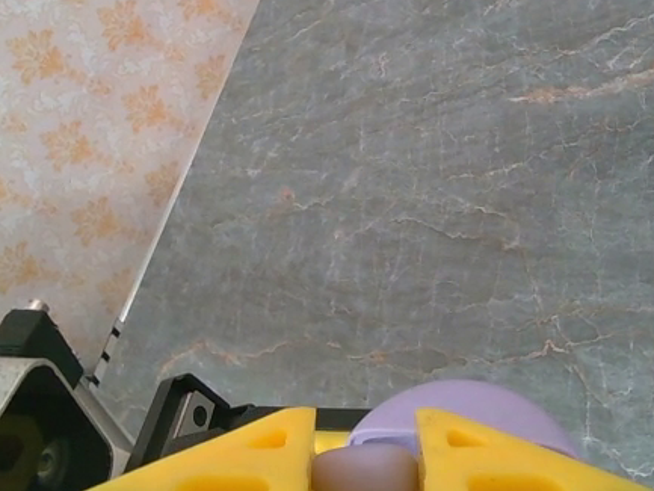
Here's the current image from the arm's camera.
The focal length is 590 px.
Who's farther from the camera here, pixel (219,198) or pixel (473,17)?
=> pixel (219,198)
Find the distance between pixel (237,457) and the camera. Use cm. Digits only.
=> 7.6
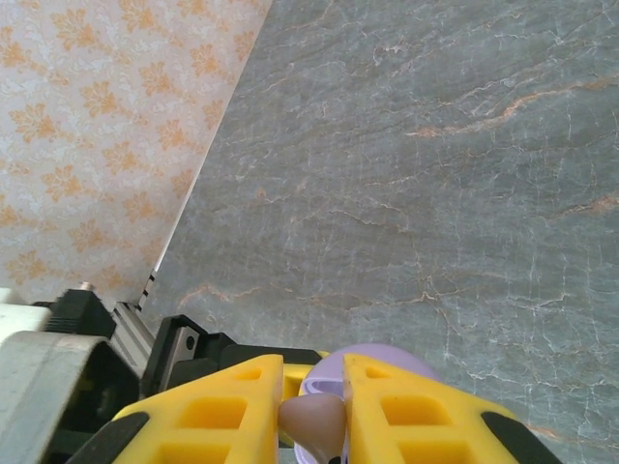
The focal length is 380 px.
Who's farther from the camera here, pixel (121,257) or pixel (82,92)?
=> pixel (121,257)
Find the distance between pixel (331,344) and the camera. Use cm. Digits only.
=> 38.8
